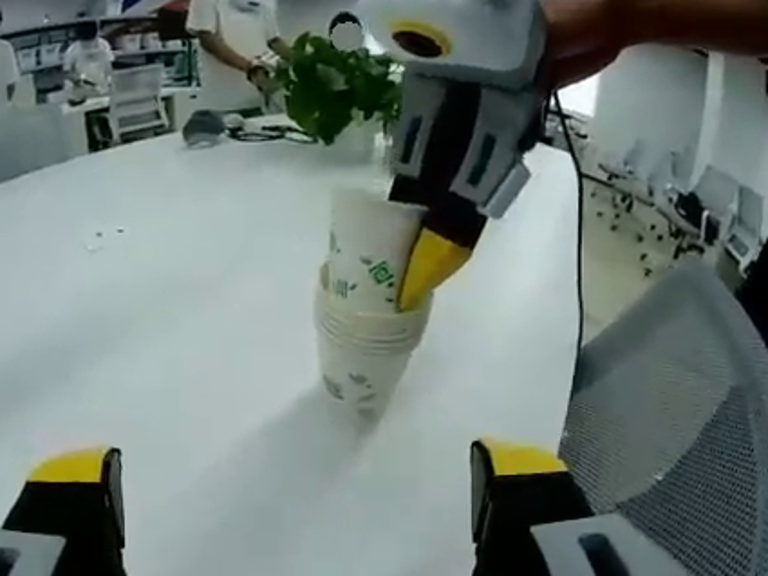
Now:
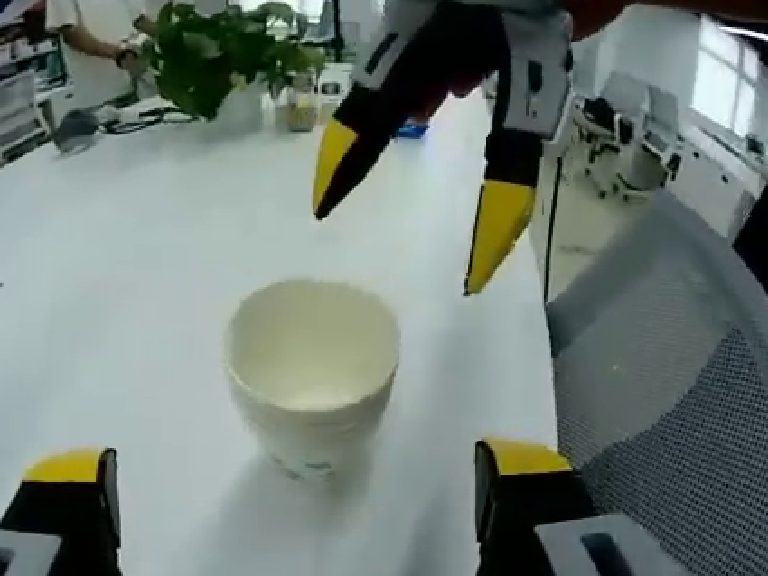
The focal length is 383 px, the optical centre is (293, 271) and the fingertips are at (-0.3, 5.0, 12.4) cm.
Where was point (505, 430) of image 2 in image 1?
[507, 436]
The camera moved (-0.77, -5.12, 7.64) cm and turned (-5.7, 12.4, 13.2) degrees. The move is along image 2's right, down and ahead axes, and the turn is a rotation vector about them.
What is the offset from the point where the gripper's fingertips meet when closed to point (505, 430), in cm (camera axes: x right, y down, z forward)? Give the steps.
Same point in image 1: (507, 436)
Lens distortion: too large to triangulate
Depth by eye ≈ 23.0 cm
Right of the camera ≈ 15.4 cm
Down from the camera ≈ 11.6 cm
Offset = (right, down, depth) - fingertips = (15.4, 11.6, 23.0) - (-0.3, 5.0, 12.4) = (15.7, 6.6, 10.6) cm
Between the fingers? no
